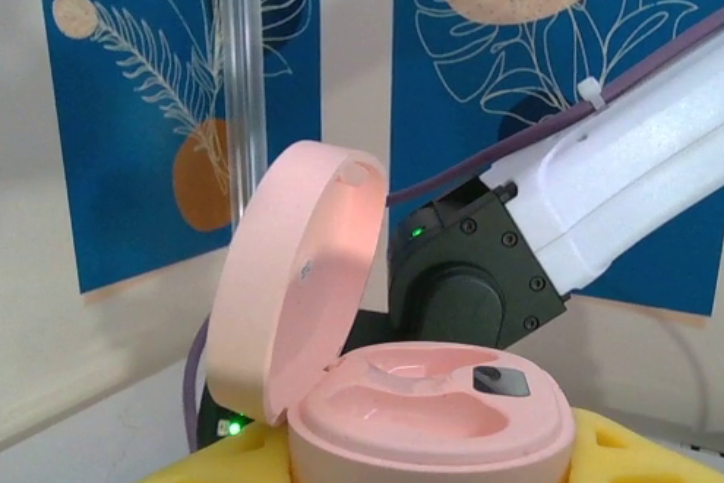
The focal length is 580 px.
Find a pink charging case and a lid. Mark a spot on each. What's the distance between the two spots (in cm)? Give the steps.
Pink charging case: at (429, 479), depth ~ 6.1 cm
Lid: at (253, 328), depth ~ 6.9 cm
Difference across the image ~ 2.6 cm
Depth difference = 6.9 - 6.1 = 0.8 cm
Straight-line distance = sqrt(difference across the image**2 + depth difference**2) = sqrt(2.6**2 + 0.8**2) = 2.7 cm
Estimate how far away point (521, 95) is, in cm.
69.2
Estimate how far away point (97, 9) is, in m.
0.637
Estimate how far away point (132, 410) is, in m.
0.658
